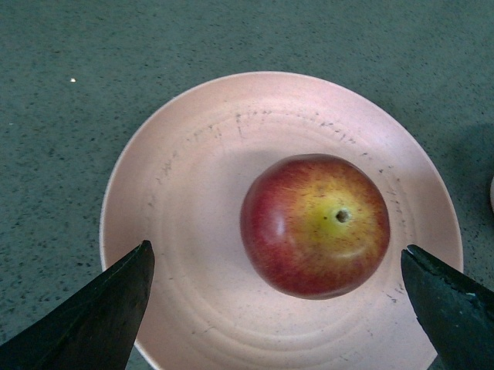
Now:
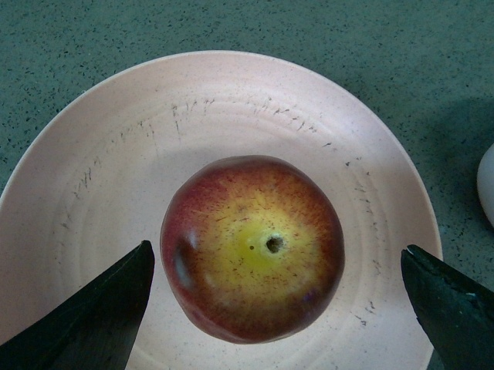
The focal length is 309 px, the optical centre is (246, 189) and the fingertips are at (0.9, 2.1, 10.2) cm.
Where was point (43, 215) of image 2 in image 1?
[136, 195]
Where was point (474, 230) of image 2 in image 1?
[487, 234]
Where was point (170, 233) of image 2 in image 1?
[262, 204]
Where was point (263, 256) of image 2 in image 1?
[334, 224]
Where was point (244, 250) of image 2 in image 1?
[321, 219]
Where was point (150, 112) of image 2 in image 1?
[218, 118]
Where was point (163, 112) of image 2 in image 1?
[229, 118]
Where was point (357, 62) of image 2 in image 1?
[388, 87]
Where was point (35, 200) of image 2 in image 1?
[131, 182]
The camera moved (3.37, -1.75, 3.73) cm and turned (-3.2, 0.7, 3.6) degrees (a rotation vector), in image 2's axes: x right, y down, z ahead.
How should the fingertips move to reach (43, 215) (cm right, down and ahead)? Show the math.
In image 1: (136, 195)
Lens distortion: small
With the camera's turn undone = (136, 195) rotated by (3.2, -0.7, -3.6) degrees = (132, 185)
Disparity in x = 132 - 43 = 89 px
Pixels from centre = 132 - 246 = -114 px
Depth = (focal length × move right - pixels from centre × move ahead) / disparity = (309 × 3.37 - (-114) × 3.73) / 89 = (1041.33 - (-425.22)) / 89 = 1466.55 / 89 = 16.5 cm
Right of the camera = (x - centre x) × depth / focal length = (43 - 246) × 16.5 / 309 = -10.8 cm
Down from the camera = (y - centre y) × depth / focal length = (215 - 189) × 16.5 / 309 = 1.4 cm
Offset = (right, down, depth) - fingertips = (-10.8, 1.4, 16.5) - (0.9, 2.1, 10.2) = (-11.7, -0.7, 6.3) cm
If I closed now, would that point be between the fingertips? no
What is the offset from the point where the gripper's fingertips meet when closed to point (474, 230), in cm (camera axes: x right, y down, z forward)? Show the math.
In image 1: (487, 234)
Lens distortion: small
With the camera's turn undone = (487, 234) rotated by (3.2, -0.7, -3.6) degrees = (482, 201)
Disparity in y = 201 - 230 = -29 px
Pixels from centre = 201 - 189 = 12 px
Depth = (focal length × move down - pixels from centre × move ahead) / disparity = (309 × (-1.75) - 12 × 3.73) / (-29) = (-540.75 - 44.76) / (-29) = -585.51 / (-29) = 20.2 cm
Right of the camera ≈ 15.1 cm
Down from the camera ≈ 2.7 cm
Offset = (right, down, depth) - fingertips = (15.1, 2.7, 20.2) - (0.9, 2.1, 10.2) = (14.2, 0.6, 10.0) cm
If I closed now, would that point be between the fingertips? no
